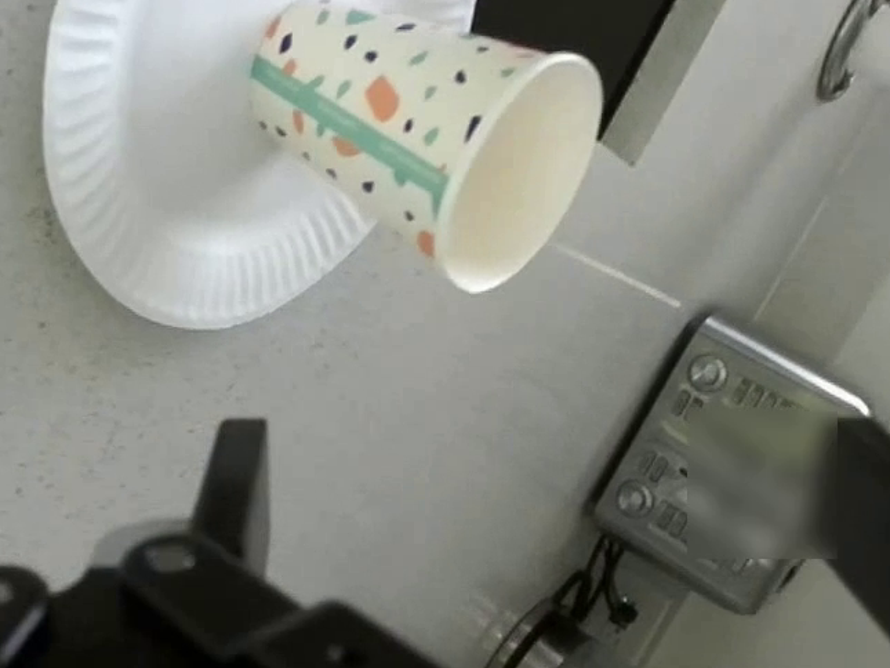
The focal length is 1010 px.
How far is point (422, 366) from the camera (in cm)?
62.5
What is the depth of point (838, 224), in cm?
121.8
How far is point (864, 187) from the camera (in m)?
1.20
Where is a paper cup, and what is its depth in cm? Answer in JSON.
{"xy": [438, 118], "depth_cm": 32.9}
